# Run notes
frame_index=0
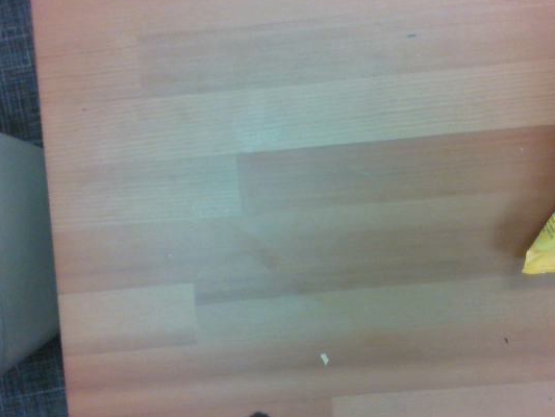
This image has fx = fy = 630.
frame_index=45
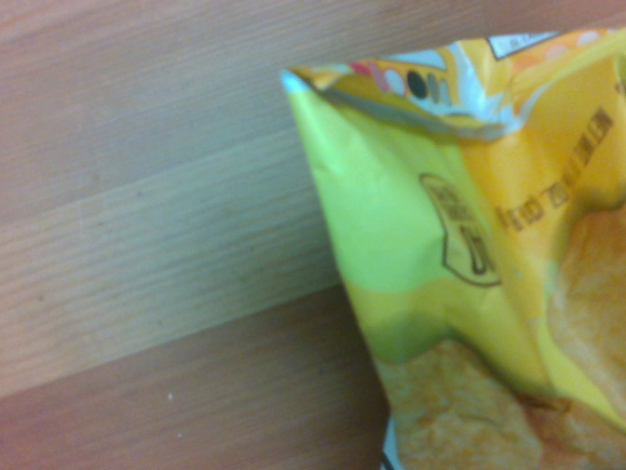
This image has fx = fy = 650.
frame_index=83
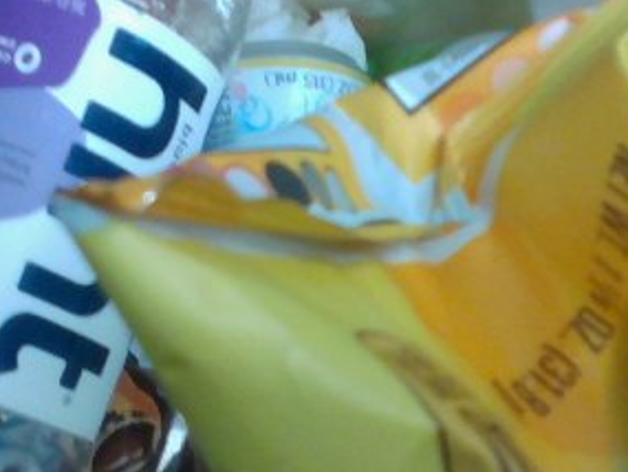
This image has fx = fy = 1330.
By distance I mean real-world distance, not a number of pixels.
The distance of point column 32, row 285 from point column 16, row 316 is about 0.8 centimeters.
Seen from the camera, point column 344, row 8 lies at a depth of 39.9 centimeters.
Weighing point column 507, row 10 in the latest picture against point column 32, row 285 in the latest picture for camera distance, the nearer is point column 32, row 285 in the latest picture.
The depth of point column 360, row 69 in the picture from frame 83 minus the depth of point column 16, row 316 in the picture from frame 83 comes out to 9.4 centimeters.
